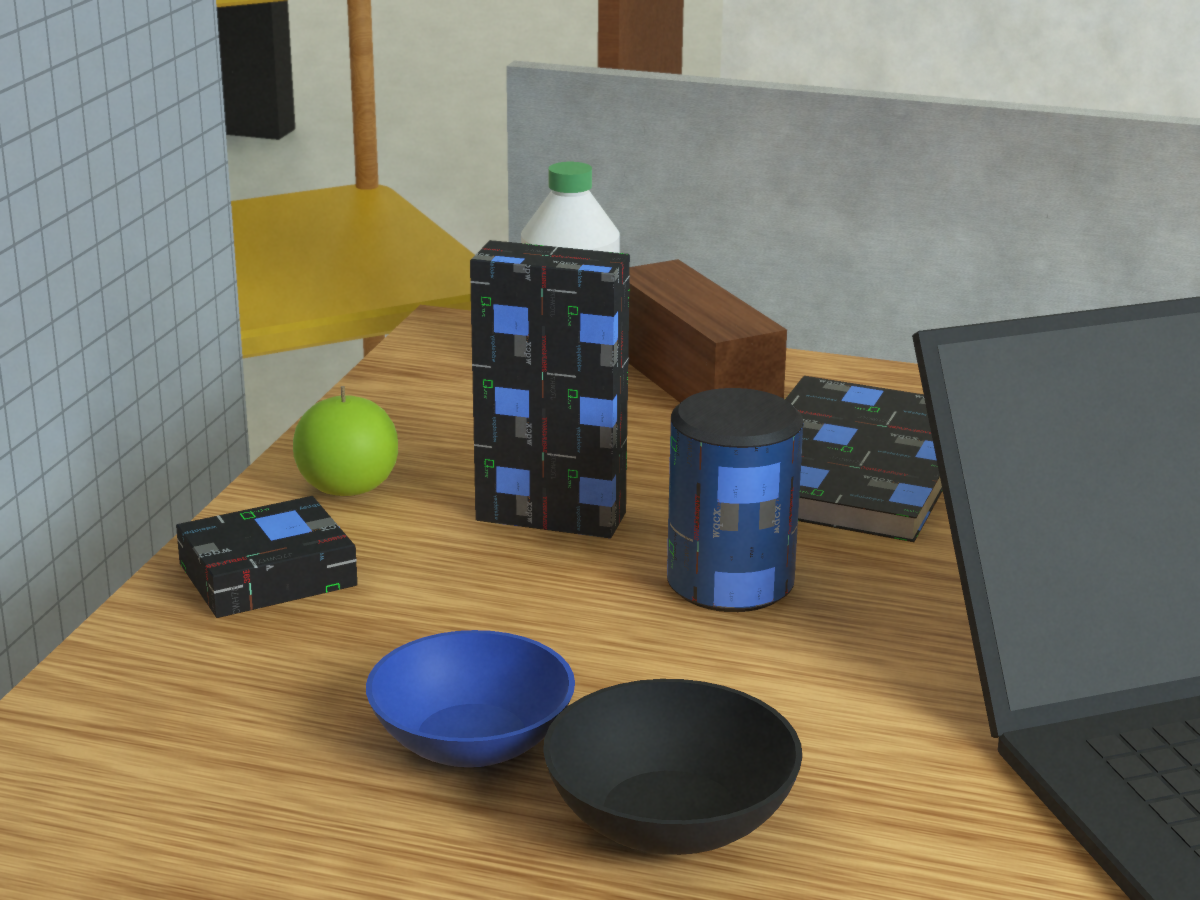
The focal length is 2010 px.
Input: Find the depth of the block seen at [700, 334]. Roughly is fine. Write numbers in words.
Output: one hundred thirty-six centimetres
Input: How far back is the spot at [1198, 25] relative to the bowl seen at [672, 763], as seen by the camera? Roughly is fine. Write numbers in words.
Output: one hundred sixty-four centimetres
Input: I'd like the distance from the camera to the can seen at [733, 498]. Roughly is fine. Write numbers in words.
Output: one hundred eleven centimetres
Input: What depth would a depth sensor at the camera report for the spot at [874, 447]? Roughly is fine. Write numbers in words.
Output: one hundred thirty centimetres
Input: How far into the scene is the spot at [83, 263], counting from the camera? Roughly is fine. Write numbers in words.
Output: one hundred thirty-nine centimetres
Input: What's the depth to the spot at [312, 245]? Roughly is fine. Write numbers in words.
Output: two hundred twenty-seven centimetres
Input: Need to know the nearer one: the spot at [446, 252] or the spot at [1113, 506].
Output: the spot at [1113, 506]
